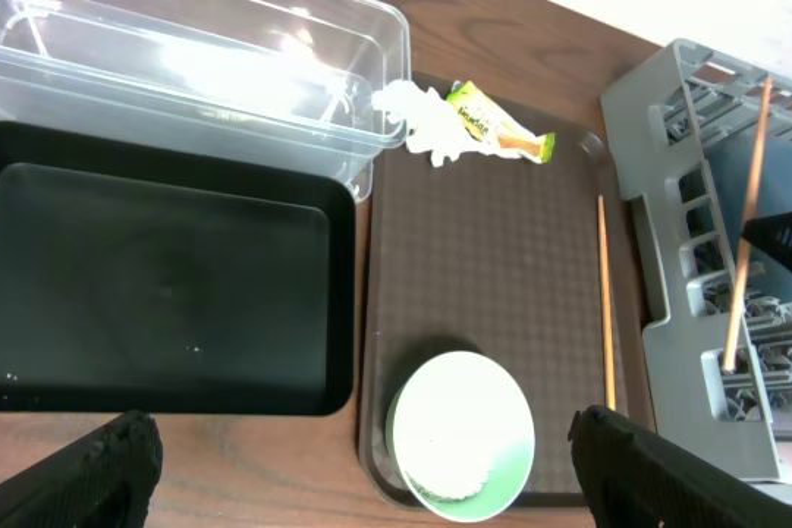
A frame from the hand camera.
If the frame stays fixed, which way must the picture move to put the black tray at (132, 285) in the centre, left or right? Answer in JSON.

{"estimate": "right"}

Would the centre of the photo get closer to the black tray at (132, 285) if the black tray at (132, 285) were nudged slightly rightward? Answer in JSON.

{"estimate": "yes"}

